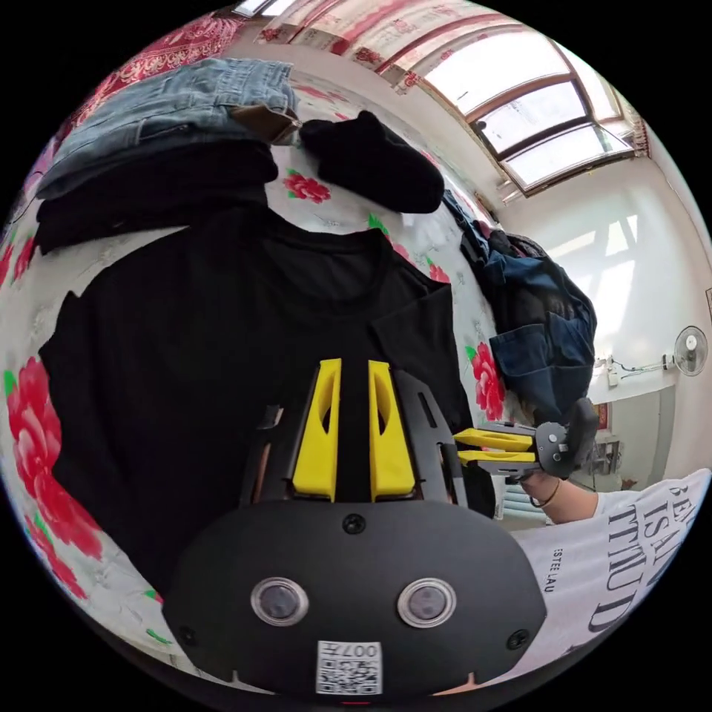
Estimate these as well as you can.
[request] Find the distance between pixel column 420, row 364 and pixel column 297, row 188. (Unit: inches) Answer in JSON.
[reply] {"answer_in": 14.9}
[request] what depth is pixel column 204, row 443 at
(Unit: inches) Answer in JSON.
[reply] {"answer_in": 6.0}
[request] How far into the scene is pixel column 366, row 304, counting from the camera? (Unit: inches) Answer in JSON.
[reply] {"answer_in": 11.8}
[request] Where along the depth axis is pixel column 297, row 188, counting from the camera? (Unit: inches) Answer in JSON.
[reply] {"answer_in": 11.2}
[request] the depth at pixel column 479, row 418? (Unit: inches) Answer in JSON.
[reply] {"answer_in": 17.0}
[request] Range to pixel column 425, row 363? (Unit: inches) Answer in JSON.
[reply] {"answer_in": 13.3}
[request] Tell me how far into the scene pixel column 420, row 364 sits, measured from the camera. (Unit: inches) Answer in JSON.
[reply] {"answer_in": 13.0}
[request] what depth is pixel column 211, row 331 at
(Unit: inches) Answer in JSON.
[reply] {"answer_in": 6.9}
